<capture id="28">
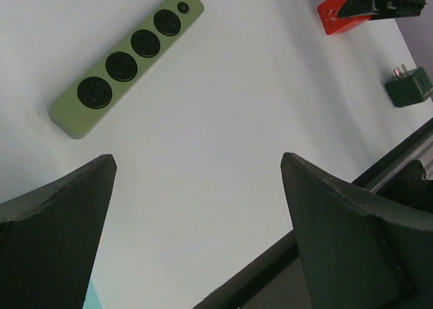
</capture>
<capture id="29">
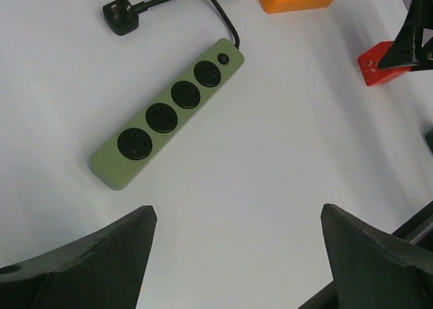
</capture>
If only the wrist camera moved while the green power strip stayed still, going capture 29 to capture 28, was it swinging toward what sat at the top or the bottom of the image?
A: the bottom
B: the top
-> A
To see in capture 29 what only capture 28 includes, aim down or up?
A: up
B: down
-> B
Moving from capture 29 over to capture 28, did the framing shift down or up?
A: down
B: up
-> A
